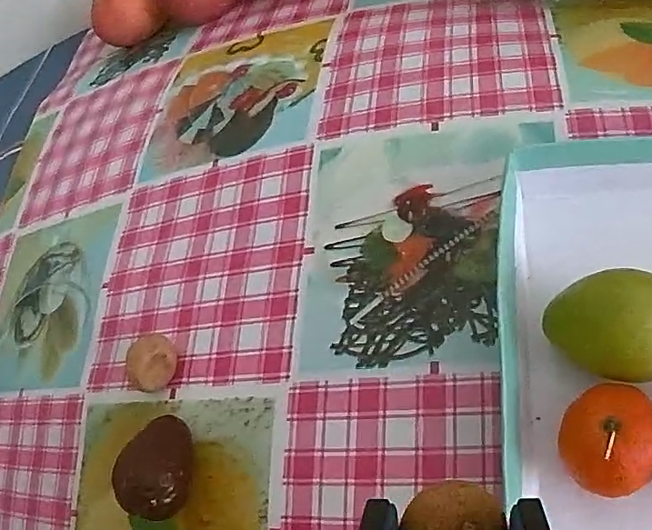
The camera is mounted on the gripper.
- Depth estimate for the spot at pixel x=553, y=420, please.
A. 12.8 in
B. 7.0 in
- B
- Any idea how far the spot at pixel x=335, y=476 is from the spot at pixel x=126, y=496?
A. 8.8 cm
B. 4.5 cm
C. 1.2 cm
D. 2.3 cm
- A
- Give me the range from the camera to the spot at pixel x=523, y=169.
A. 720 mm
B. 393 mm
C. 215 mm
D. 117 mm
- C
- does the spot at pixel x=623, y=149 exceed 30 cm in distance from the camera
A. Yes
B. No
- B
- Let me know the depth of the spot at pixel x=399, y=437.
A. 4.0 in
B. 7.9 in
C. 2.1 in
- B
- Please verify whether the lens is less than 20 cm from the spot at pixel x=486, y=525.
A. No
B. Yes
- B
